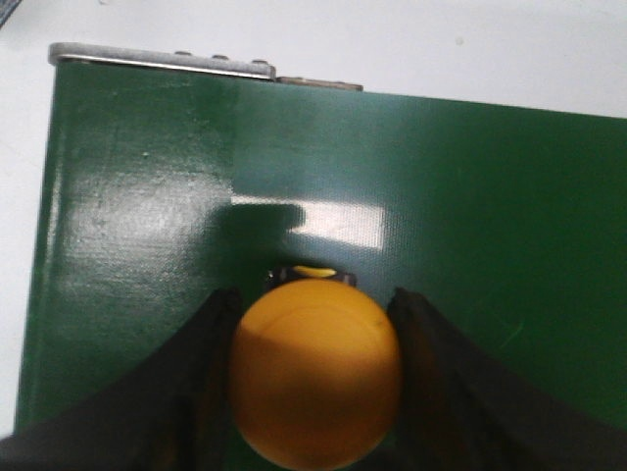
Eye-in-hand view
Q1. Can you tell how much farther the camera is from the spot at pixel <115, 253> than from the spot at pixel <396, 411>?
A1. 6.1 centimeters

Q2. closest to cam between the spot at pixel <126, 67> and the spot at pixel <340, 55>?
A2. the spot at pixel <126, 67>

Q3. Estimate the distance between the camera and the spot at pixel <148, 257>.
A3. 17.0 centimeters

Q4. Find the real distance, not the image one, between the spot at pixel <340, 55> and the spot at pixel <126, 67>.
A4. 11.6 centimeters

